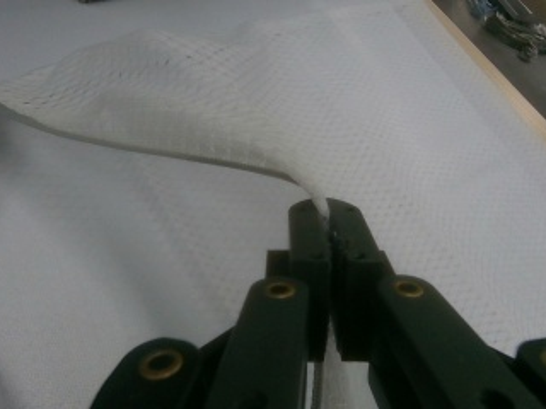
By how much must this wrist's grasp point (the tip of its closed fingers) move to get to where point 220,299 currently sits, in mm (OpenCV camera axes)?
(-41, 45, 89)

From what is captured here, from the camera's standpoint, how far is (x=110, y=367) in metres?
0.174

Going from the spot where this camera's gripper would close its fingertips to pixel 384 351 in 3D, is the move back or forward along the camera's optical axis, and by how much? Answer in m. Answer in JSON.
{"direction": "back", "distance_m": 0.045}

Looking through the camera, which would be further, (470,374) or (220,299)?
(220,299)

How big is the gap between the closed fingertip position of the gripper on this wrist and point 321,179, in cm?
14.5

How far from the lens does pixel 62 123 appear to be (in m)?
0.200

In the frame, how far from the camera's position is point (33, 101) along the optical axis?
0.676ft

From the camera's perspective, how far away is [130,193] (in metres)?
0.213

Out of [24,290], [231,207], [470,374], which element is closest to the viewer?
[470,374]

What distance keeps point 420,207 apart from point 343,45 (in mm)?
159

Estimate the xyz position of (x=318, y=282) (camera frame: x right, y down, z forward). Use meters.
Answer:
(0.010, 0.016, 0.078)

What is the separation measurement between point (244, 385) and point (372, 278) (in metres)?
0.037

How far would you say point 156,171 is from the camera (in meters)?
0.223

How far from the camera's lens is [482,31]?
1.739 metres

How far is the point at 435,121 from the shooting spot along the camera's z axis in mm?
312

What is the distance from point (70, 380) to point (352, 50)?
1.017 ft

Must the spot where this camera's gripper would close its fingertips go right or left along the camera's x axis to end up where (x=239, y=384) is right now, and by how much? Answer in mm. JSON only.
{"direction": "left", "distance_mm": 17}

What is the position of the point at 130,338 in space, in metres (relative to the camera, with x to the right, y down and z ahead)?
(-0.069, 0.065, 0.181)

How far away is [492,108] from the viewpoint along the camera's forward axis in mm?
338

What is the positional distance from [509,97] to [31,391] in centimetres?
46.8

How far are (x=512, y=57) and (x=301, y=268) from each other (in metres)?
2.118

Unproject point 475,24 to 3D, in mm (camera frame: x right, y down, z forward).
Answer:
(977, -870, 1743)

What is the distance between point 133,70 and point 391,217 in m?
0.192

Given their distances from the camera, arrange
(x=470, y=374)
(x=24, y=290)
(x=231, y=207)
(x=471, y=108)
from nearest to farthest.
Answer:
(x=470, y=374) < (x=24, y=290) < (x=231, y=207) < (x=471, y=108)

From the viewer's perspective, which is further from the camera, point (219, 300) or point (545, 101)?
point (545, 101)

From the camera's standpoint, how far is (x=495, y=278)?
261 millimetres

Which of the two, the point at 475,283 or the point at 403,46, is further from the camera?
the point at 403,46
